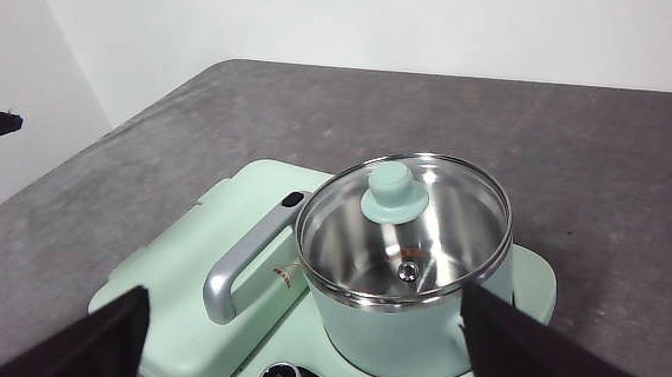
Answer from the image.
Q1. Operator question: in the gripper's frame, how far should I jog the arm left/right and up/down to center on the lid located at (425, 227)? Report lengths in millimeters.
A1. right: 93 mm, down: 117 mm

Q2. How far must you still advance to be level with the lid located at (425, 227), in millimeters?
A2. 265 mm

